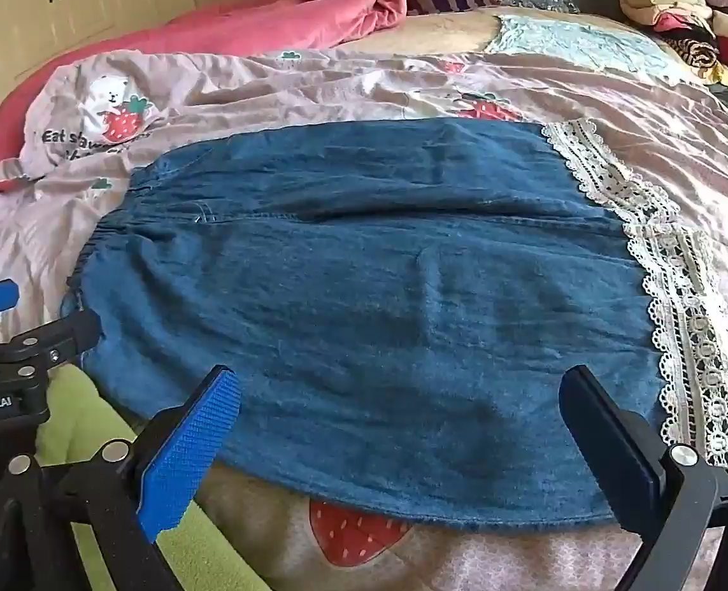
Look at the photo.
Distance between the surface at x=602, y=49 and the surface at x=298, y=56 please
approx 776mm
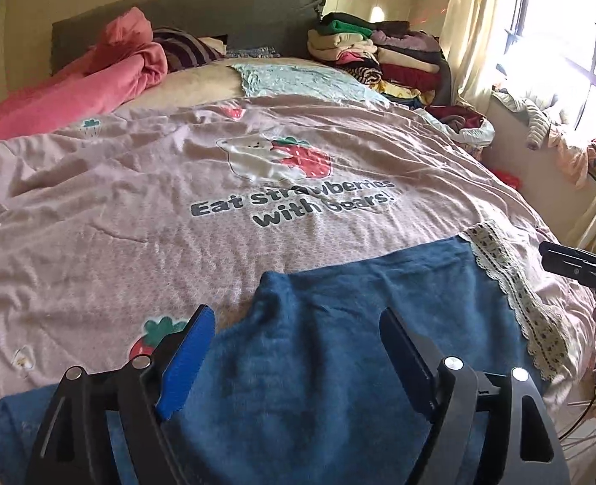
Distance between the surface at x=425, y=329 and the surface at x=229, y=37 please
approx 2009mm
